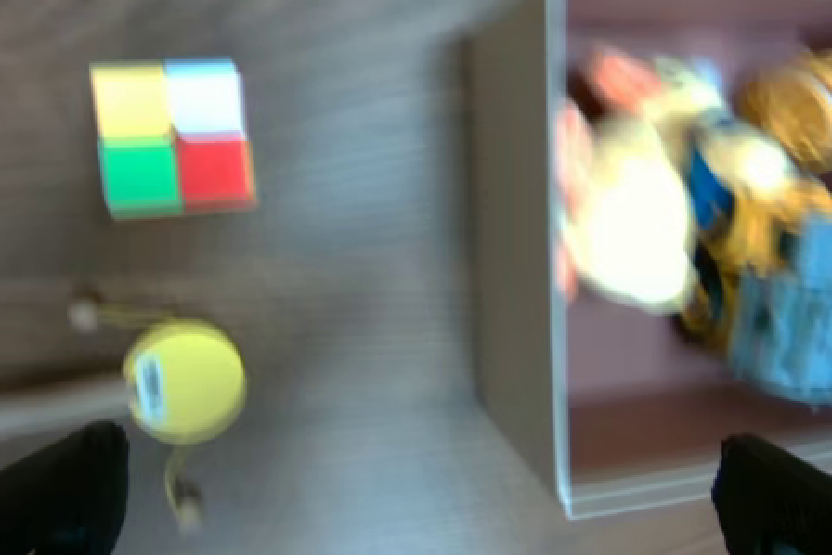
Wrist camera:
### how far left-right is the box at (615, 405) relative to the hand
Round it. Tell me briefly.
From here, 4 inches right.

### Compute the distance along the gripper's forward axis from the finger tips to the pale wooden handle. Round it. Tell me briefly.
Close to 5 inches.

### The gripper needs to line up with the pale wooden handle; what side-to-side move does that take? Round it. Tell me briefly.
That's 6 inches left.

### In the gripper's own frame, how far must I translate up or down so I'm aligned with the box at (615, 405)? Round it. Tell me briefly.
Move the gripper 6 inches down.

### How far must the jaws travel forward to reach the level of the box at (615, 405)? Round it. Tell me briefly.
Around 7 inches to go.

